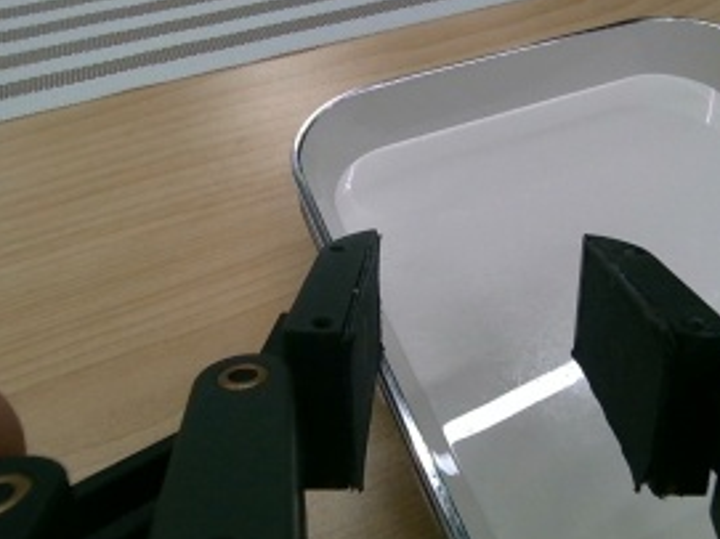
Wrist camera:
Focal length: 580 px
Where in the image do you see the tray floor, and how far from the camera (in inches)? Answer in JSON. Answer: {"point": [612, 197], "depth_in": 6.4}
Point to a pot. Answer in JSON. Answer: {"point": null}
